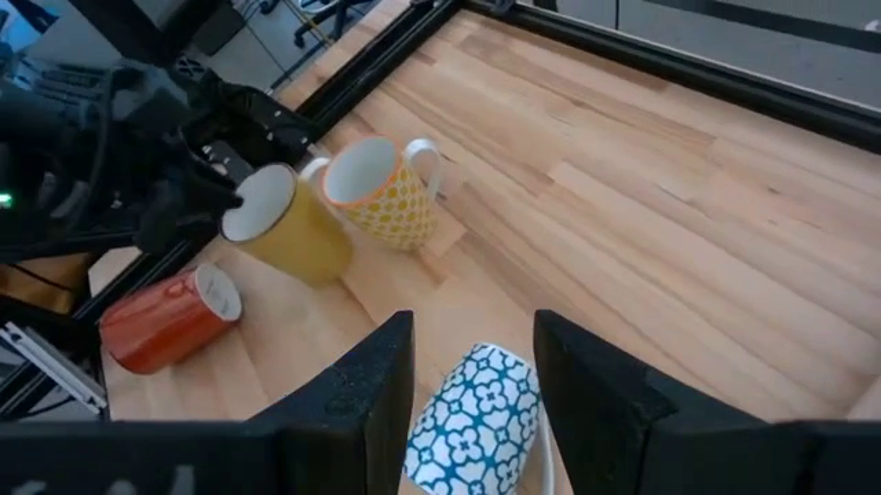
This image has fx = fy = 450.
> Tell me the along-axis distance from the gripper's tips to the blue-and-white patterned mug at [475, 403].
14.4 centimetres
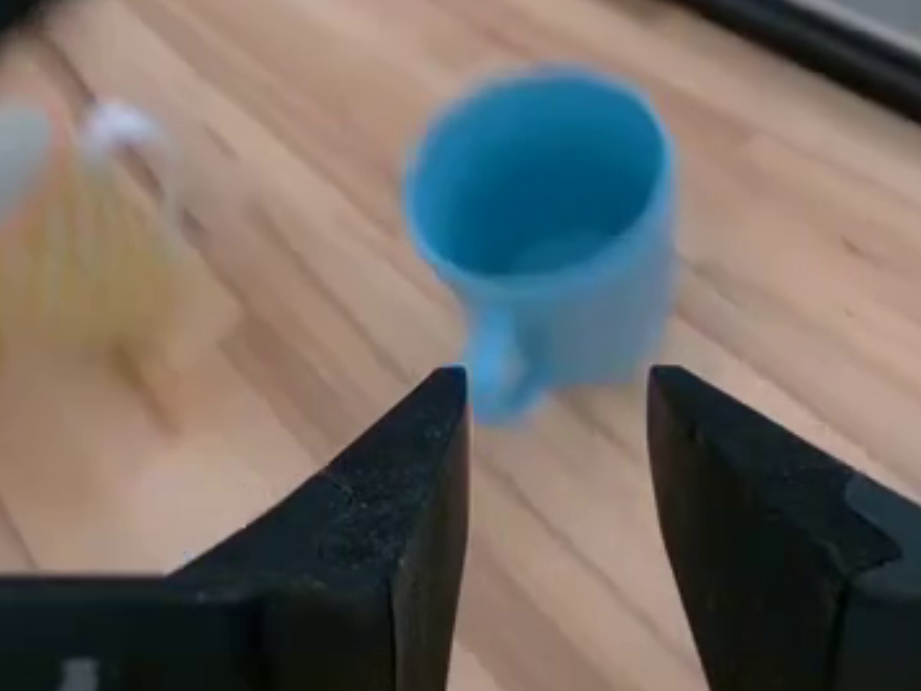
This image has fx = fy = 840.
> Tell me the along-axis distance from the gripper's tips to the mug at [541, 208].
22.9 centimetres
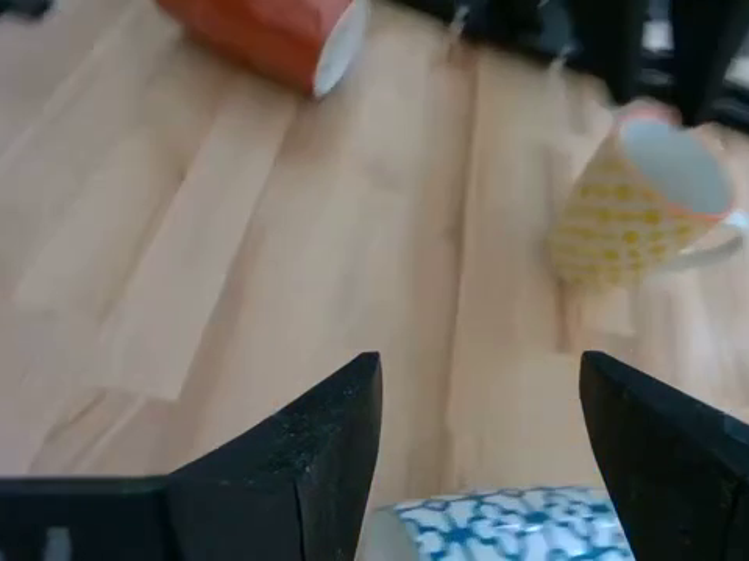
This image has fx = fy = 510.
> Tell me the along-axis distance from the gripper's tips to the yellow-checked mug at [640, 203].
18.6 centimetres
